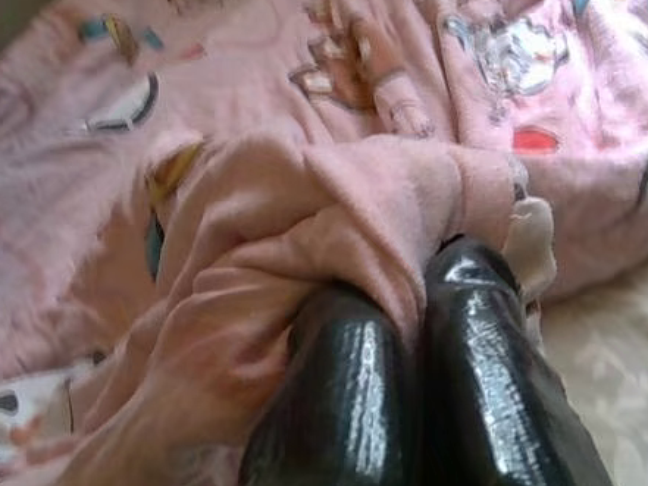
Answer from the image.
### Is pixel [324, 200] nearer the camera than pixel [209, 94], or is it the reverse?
Pixel [324, 200].

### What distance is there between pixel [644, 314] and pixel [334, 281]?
43.0 cm.

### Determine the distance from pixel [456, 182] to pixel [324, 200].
2.4 cm.

